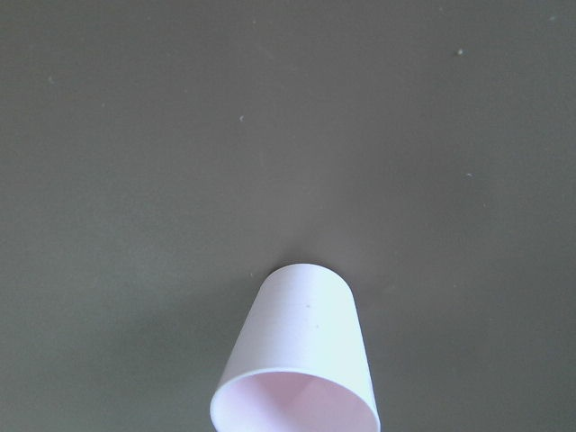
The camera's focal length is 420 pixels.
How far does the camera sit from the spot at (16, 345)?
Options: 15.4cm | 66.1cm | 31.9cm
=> 31.9cm
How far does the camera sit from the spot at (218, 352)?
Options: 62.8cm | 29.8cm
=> 29.8cm
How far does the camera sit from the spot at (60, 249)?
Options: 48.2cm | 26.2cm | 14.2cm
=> 26.2cm
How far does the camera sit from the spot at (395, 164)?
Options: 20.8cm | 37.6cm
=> 20.8cm
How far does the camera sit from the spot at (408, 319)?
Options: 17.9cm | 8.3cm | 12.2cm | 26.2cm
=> 26.2cm
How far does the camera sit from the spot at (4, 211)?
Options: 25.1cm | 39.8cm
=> 25.1cm
